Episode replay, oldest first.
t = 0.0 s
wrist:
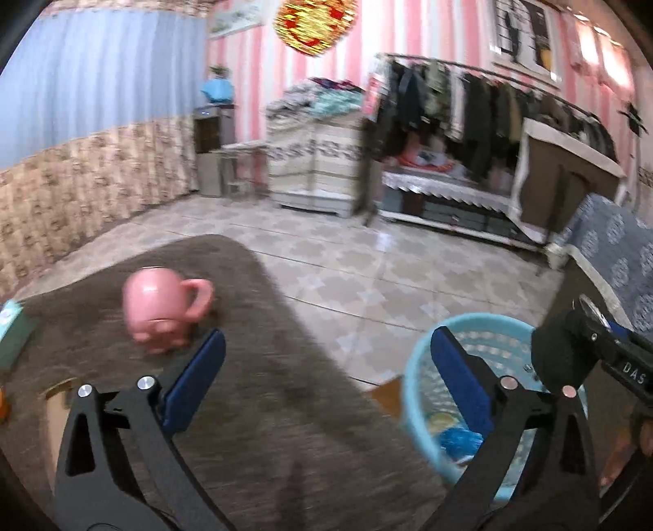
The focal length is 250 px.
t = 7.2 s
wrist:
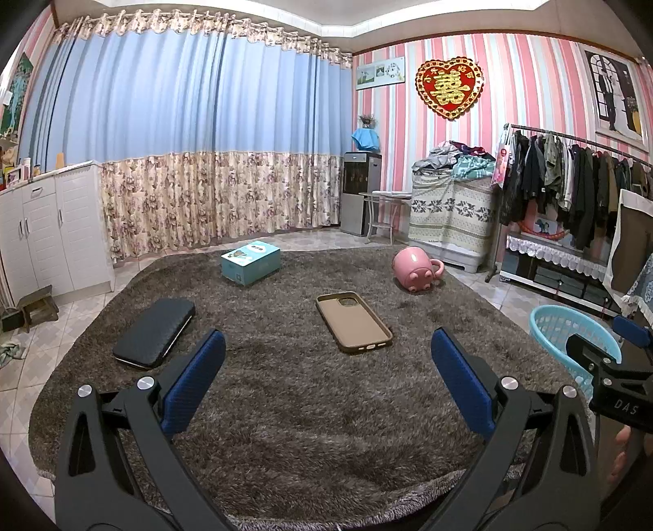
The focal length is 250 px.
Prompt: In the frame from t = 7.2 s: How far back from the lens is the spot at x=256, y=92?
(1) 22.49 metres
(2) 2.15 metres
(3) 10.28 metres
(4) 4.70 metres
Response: 2

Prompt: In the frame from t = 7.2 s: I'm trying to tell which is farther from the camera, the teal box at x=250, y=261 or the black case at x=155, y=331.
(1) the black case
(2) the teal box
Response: 2

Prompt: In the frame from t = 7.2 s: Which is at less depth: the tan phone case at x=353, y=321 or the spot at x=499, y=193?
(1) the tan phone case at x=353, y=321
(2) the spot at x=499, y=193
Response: 1

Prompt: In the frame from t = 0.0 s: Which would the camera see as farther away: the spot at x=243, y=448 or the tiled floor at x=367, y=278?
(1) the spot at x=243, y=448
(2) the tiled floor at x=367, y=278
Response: 2

